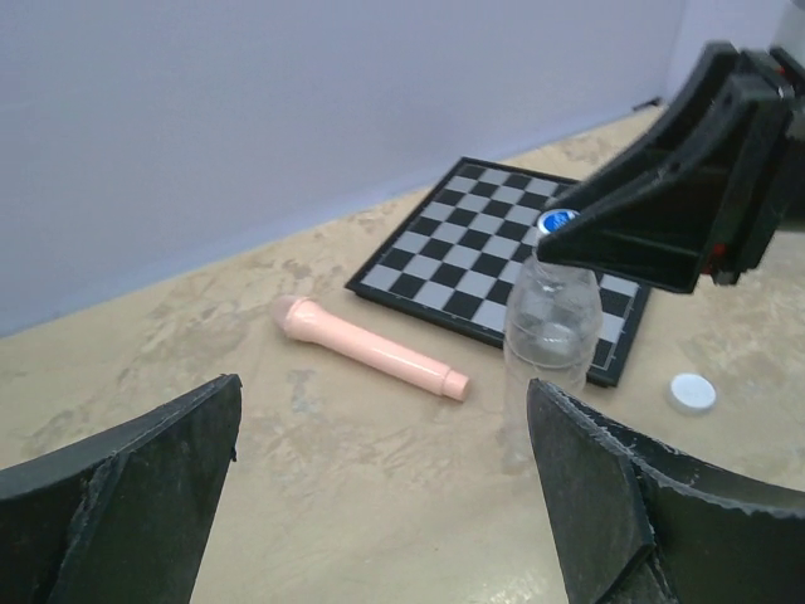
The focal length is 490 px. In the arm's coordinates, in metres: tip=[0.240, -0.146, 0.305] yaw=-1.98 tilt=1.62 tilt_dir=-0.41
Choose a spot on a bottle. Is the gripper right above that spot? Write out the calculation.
Bottle: pixel (555, 317)
Going straight down, the gripper lands: below the image
Error right in the image ≈ 0.086 m
Error up in the image ≈ 0.120 m
Image right, in the arm's axes = (cos(yaw), sin(yaw)) = (cos(-1.98), sin(-1.98)) = (-0.398, -0.917)
Image up, in the arm's axes = (-sin(yaw), cos(yaw)) = (0.917, -0.398)
Move = error right · image right + error up · image up = 0.086 · (-0.398, -0.917) + 0.120 · (0.917, -0.398) = (0.076, -0.127) m
Target = tip + move = (0.240, -0.146) + (0.076, -0.127) = (0.316, -0.273) m
Distance to move = √(0.076² + (-0.127)²) = 0.148 m
Lined up (within 0.02 m)? 0.148 ≥ 0.02, so no
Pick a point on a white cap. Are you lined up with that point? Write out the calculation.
White cap: pixel (692, 395)
Going straight down, the gripper lands: below the image
Error right in the image ≈ 0.238 m
Error up in the image ≈ 0.168 m
Image right, in the arm's axes = (cos(yaw), sin(yaw)) = (cos(-1.98), sin(-1.98)) = (-0.398, -0.917)
Image up, in the arm's axes = (-sin(yaw), cos(yaw)) = (0.917, -0.398)
Move = error right · image right + error up · image up = 0.238 · (-0.398, -0.917) + 0.168 · (0.917, -0.398) = (0.059, -0.285) m
Target = tip + move = (0.240, -0.146) + (0.059, -0.285) = (0.299, -0.431) m
Distance to move = √(0.059² + (-0.285)²) = 0.291 m
Lined up (within 0.02 m)? 0.291 ≥ 0.02, so no
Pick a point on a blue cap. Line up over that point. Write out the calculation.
Blue cap: pixel (551, 220)
Going straight down, the gripper lands: below the image
Error right in the image ≈ 0.084 m
Error up in the image ≈ 0.144 m
Image right, in the arm's axes = (cos(yaw), sin(yaw)) = (cos(-1.98), sin(-1.98)) = (-0.398, -0.917)
Image up, in the arm's axes = (-sin(yaw), cos(yaw)) = (0.917, -0.398)
Move = error right · image right + error up · image up = 0.084 · (-0.398, -0.917) + 0.144 · (0.917, -0.398) = (0.099, -0.134) m
Target = tip + move = (0.240, -0.146) + (0.099, -0.134) = (0.339, -0.280) m
Distance to move = √(0.099² + (-0.134)²) = 0.167 m
Lined up before the move (within 0.02 m)? 0.167 ≥ 0.02, so no
